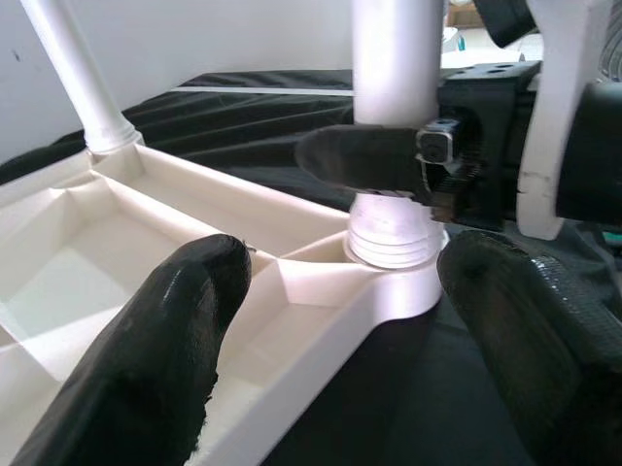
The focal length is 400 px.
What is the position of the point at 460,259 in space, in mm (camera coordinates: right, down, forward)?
(34, 6, 92)

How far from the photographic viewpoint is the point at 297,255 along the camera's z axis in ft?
0.748

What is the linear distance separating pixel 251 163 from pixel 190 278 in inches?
14.68

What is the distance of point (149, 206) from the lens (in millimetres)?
306

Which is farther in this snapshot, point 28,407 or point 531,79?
point 28,407

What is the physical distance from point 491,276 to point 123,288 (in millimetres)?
237

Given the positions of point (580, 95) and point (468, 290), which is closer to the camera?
point (468, 290)

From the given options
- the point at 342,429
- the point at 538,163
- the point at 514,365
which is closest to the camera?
the point at 514,365

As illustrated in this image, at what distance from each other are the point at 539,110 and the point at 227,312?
10.7 cm

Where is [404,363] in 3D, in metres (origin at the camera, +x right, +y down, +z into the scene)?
(0.046, 0.065, 0.200)

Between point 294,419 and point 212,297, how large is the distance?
0.431ft

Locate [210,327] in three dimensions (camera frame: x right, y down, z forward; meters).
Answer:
(-0.019, 0.017, 0.074)

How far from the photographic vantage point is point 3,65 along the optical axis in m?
0.544

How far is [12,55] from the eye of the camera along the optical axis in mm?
550

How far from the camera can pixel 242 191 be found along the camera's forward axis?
305mm

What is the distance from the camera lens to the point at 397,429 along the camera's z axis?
0.174 metres

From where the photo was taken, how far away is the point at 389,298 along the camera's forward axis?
0.215 m

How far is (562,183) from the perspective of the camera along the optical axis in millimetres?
121

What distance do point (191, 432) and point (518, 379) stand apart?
5.8 cm

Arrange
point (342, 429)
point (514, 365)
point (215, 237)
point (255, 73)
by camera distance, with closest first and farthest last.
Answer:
point (514, 365)
point (215, 237)
point (342, 429)
point (255, 73)

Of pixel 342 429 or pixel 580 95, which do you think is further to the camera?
pixel 342 429

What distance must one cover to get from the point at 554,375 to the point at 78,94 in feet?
1.413

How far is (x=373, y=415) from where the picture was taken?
18.1cm
